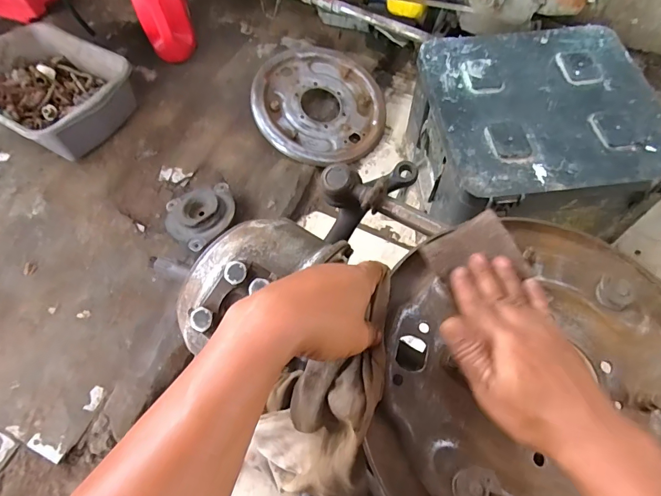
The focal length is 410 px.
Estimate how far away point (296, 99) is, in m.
0.929
